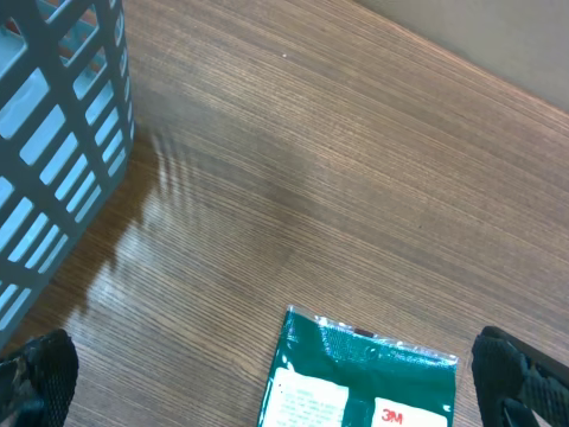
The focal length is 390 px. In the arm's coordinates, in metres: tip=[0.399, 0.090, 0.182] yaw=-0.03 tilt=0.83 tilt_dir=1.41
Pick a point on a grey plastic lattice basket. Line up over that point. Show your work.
Grey plastic lattice basket: at (17, 122)
Going straight down, the gripper lands at: (234, 358)
Offset right in the picture ≈ -0.094 m
Offset up in the picture ≈ 0.080 m
Picture right, in the arm's axes = (cos(yaw), sin(yaw)) = (cos(-0.03), sin(-0.03)) = (1.000, -0.030)
Picture up, in the arm's axes = (-sin(yaw), cos(yaw)) = (0.030, 1.000)
Move = offset right × picture right + offset up × picture up = -0.094 × (1.000, -0.030) + 0.080 × (0.030, 1.000) = (-0.092, 0.083) m
Target = tip + move = (0.399, 0.090) + (-0.092, 0.083) = (0.307, 0.173) m
Length of the move = √((-0.092)² + 0.083²) = 0.124 m
Already lined up (within 0.02 m)? 0.124 ≥ 0.02, so no
